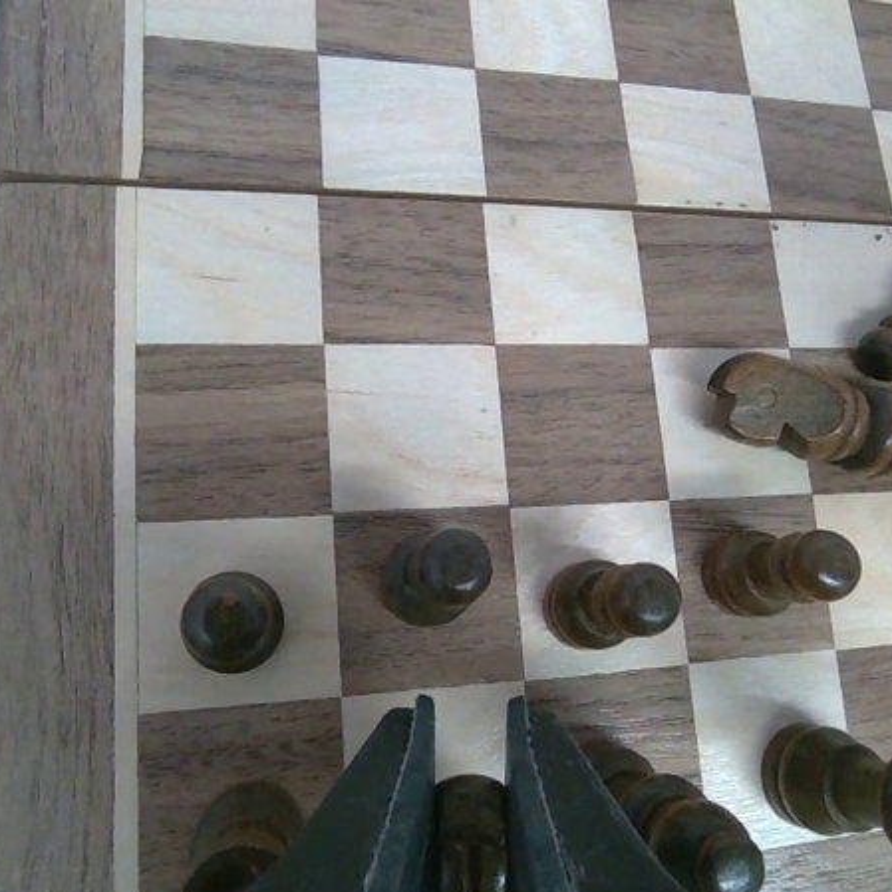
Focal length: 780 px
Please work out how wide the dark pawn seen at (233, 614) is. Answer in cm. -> 1.5
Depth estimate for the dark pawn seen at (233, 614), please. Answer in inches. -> 4.5
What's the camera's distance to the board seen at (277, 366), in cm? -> 13.2
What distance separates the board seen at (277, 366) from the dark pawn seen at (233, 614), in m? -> 0.043
